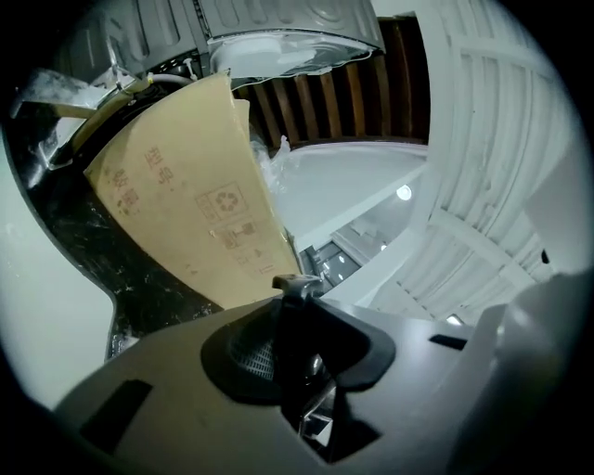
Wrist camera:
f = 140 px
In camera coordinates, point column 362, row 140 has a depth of 126.9 cm.
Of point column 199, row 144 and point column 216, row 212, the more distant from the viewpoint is point column 216, row 212.
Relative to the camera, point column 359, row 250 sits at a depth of 463.0 cm.
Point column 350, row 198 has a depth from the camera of 78.1 cm.
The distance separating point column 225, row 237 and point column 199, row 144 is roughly 15.2 cm.
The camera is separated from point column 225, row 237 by 23.2 cm.
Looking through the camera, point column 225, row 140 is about 15.6 cm away.
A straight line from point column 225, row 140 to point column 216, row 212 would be 10.8 cm long.
